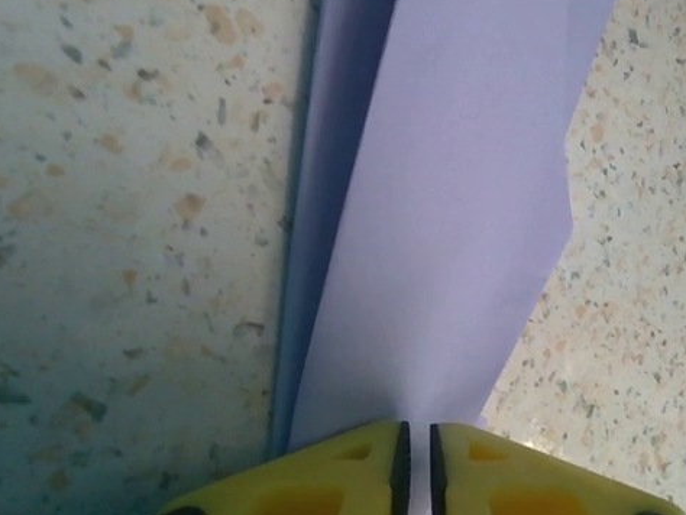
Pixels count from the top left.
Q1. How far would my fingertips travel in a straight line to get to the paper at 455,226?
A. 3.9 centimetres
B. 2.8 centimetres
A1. A

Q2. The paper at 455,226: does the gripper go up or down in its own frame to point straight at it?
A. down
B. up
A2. B

